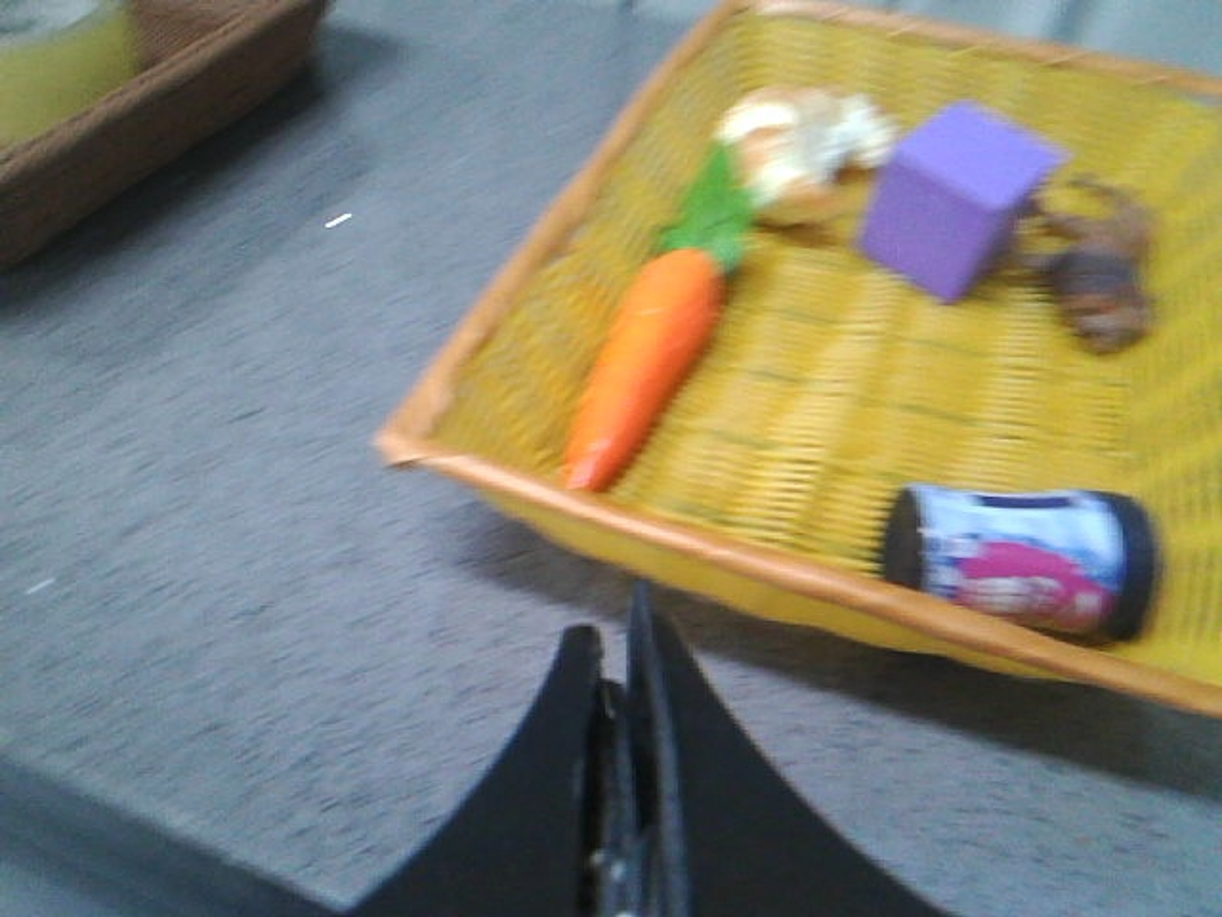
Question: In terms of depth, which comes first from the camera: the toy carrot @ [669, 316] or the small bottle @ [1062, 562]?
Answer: the small bottle

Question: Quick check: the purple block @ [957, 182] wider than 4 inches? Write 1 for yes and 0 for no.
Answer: 0

